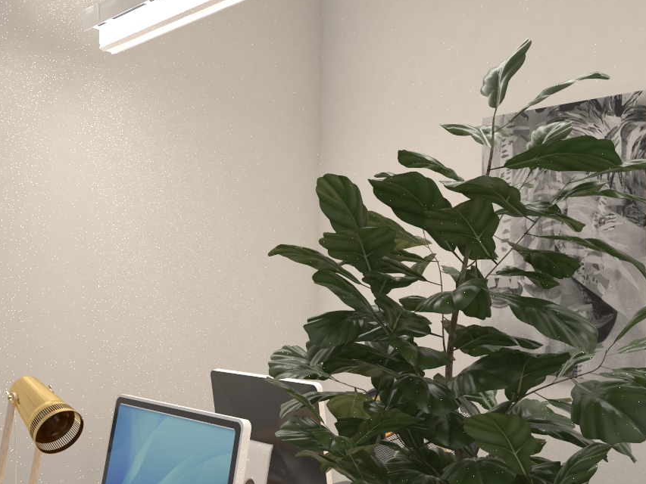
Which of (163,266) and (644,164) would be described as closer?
(644,164)

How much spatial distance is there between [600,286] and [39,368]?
2.31 meters

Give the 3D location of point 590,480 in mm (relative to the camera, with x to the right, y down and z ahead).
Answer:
(1131, 1010, 2797)

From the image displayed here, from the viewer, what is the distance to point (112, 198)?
2.93 metres

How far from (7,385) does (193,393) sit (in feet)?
2.94

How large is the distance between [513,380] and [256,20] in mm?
3272

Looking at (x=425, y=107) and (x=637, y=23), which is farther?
(x=425, y=107)

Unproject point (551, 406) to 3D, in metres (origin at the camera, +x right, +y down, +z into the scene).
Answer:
(1.01, 0.73, 2.93)

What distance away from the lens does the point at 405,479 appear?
742mm

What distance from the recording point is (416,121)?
11.5ft

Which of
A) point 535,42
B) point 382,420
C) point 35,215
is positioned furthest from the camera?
point 535,42

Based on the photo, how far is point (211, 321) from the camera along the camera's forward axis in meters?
3.31

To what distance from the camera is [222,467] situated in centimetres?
137

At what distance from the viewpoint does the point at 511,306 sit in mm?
715

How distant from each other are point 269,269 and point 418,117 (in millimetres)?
1119

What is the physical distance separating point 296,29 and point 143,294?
1.78m

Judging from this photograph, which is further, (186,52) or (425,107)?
(425,107)

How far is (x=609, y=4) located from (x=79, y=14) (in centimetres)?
224

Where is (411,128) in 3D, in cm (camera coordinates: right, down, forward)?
(46, -59, 353)

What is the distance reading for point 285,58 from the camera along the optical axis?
3.77 metres

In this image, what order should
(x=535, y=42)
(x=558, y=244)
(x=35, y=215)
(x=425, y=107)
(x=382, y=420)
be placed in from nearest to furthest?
(x=382, y=420) < (x=35, y=215) < (x=558, y=244) < (x=535, y=42) < (x=425, y=107)

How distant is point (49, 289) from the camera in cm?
271

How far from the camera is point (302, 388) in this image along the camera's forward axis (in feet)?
6.38
